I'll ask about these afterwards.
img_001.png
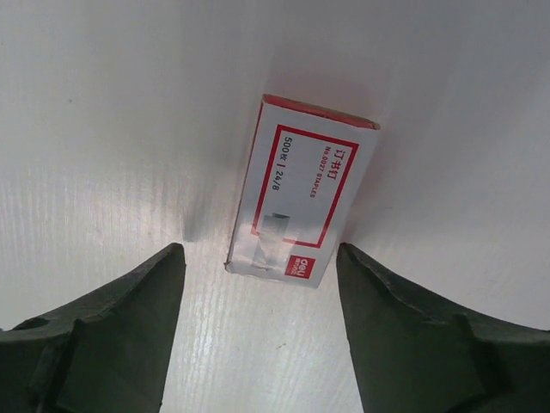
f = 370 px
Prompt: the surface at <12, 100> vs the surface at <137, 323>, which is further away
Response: the surface at <12, 100>

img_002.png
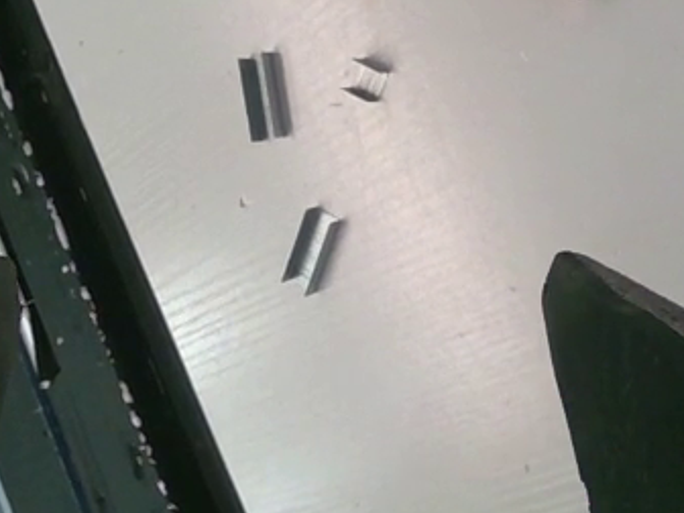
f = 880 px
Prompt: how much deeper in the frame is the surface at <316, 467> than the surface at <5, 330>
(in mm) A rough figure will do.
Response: 238 mm

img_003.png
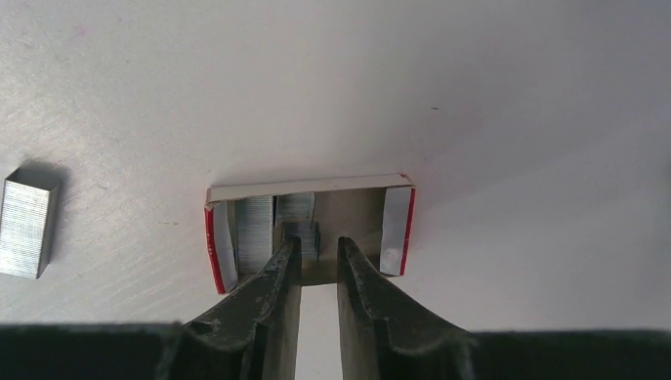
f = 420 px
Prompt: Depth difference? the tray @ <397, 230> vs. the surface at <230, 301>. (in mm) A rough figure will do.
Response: 57 mm

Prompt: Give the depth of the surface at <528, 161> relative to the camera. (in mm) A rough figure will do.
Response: 154 mm

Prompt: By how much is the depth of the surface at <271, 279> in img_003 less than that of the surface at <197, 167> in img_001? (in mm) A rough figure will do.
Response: 39 mm

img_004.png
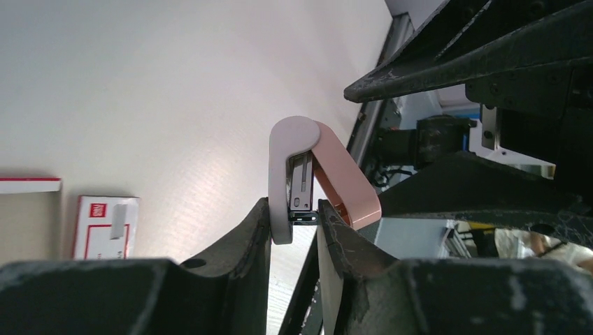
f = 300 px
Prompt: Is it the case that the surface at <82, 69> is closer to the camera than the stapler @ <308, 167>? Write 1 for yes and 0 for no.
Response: 0

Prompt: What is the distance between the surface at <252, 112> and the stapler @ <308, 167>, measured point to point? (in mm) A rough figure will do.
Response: 196 mm

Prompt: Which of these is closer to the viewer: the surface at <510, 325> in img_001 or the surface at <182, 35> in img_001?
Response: the surface at <510, 325> in img_001

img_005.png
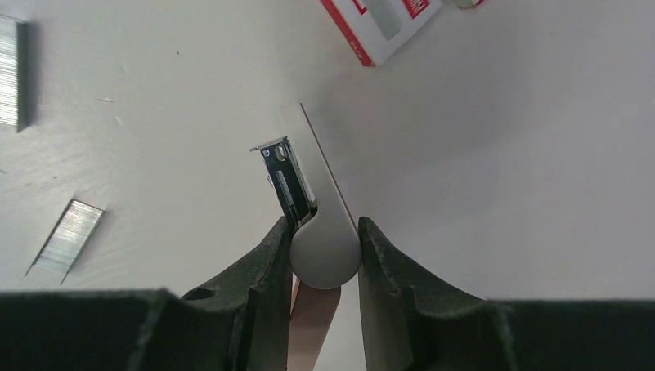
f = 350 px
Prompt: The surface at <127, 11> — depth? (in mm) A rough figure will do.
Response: 118 mm

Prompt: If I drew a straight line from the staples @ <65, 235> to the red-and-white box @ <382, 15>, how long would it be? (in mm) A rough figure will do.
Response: 154 mm

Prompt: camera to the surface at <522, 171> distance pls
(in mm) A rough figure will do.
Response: 213 mm

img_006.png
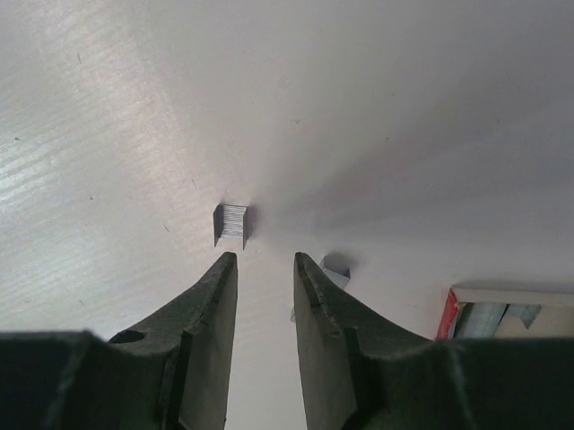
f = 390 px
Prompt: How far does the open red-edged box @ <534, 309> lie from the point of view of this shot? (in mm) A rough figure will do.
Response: 162 mm

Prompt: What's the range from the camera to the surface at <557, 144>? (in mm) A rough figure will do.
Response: 137 mm

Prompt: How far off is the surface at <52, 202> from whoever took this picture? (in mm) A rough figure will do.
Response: 166 mm

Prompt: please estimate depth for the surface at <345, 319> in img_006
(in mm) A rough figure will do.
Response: 84 mm

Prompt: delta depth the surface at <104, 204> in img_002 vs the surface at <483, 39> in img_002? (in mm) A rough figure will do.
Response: 124 mm

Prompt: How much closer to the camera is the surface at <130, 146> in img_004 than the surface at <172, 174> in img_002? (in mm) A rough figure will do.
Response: 155 mm

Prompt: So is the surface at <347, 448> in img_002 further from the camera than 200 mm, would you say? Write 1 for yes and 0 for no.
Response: 1

